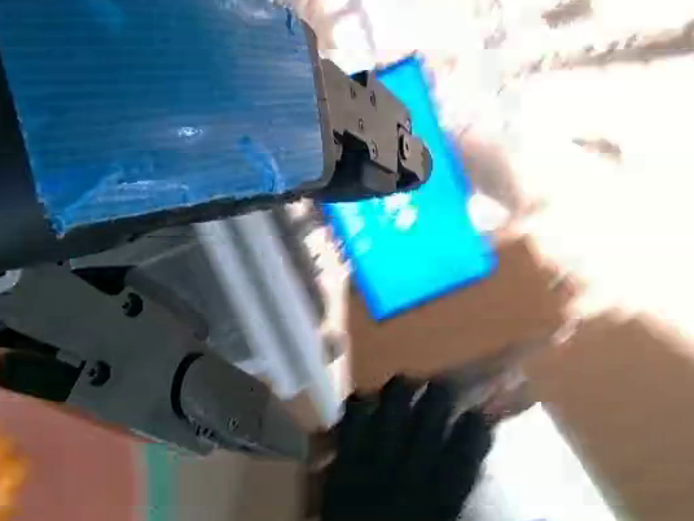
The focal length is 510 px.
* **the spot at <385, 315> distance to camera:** 4.3 ft.
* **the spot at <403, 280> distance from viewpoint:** 4.2 ft.
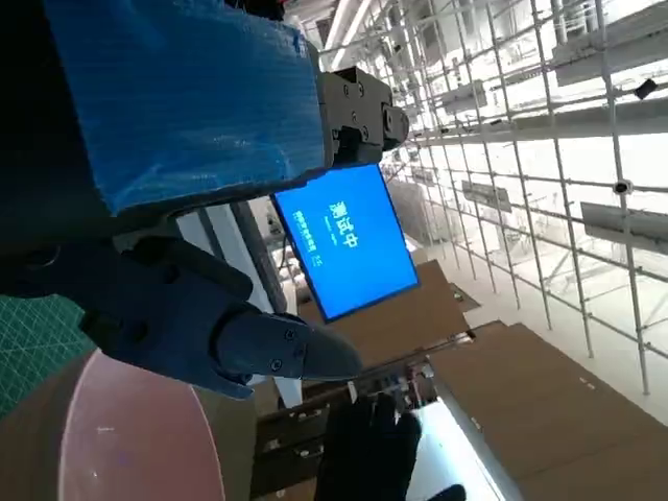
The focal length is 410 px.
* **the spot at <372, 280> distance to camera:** 4.3 ft.
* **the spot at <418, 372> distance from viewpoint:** 11.0 ft.
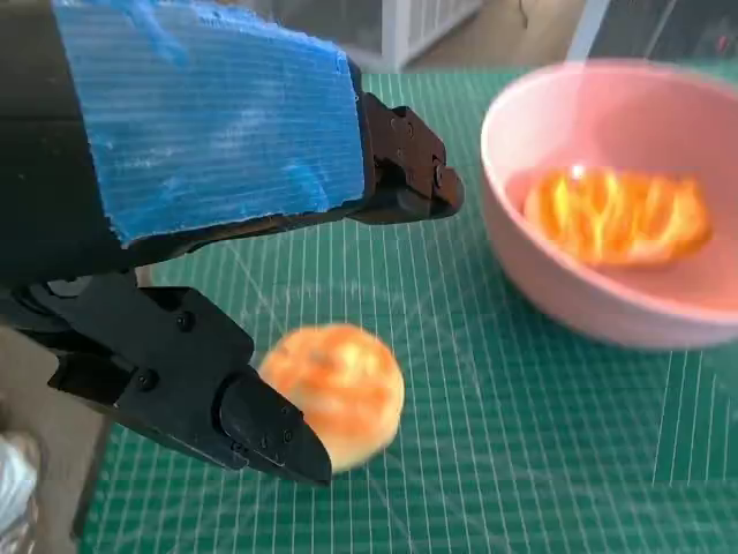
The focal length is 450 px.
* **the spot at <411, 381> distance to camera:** 0.9 ft.
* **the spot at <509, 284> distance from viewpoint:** 1.0 ft.
